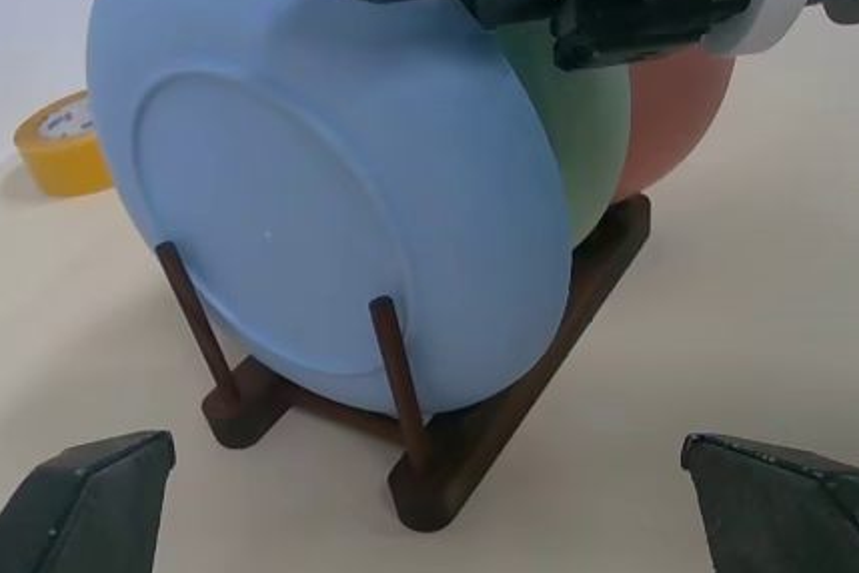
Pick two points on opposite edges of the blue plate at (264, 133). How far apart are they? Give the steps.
Real size ~ 16.3 cm
Opposite edges: (88, 41), (565, 291)
Apparent size = sqrt((565 - 88)**2 + (291 - 41)**2) = 539 px
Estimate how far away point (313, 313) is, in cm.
25.5
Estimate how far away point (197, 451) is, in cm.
32.8
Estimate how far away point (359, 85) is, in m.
0.188
